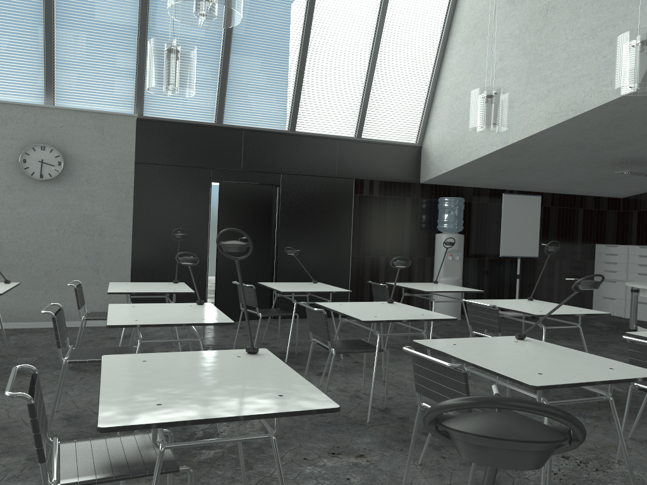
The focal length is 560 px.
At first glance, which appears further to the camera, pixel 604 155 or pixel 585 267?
pixel 585 267

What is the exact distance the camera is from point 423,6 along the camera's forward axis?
7.63 metres

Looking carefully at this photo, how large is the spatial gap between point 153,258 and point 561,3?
5480 mm

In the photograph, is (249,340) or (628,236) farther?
(628,236)

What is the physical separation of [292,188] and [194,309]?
4.12 metres

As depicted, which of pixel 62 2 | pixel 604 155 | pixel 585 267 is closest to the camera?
pixel 62 2

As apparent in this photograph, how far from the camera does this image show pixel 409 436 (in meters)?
3.36

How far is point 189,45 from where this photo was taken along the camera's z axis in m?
4.28

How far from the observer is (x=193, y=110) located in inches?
280

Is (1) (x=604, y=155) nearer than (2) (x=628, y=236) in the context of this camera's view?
Yes

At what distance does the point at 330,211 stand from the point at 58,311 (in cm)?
479

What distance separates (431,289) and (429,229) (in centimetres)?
279

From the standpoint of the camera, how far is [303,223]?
303 inches

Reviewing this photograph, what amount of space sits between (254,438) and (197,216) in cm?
565

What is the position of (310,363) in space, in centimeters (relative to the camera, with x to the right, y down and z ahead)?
(-12, 110, 511)

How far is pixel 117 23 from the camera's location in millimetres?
6531

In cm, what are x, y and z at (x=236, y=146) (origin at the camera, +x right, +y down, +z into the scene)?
(-114, -125, 734)

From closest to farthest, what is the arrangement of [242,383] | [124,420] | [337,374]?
[124,420]
[242,383]
[337,374]

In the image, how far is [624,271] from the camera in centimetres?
897

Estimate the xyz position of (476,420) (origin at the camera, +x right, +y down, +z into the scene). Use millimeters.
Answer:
(147, 171, 538)

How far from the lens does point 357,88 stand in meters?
7.74

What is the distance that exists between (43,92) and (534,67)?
559 cm

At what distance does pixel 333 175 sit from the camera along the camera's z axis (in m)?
7.82
